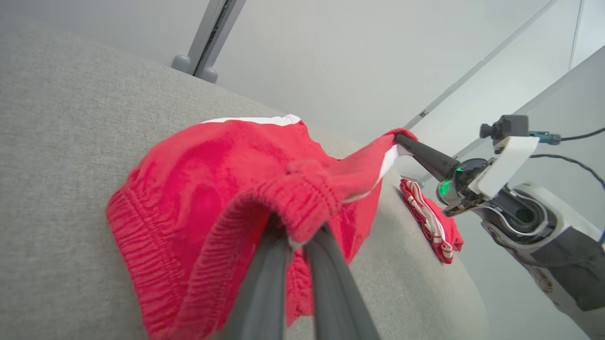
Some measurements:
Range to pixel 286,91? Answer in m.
It's roughly 0.746 m from the lens.
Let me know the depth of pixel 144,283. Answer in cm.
Roughly 11.8 cm.
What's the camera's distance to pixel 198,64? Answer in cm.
That's 59.5 cm.
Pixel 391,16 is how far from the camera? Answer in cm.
Looks like 65.2 cm.
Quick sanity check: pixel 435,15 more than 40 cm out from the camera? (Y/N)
Y
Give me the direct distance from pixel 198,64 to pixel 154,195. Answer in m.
~0.550 m
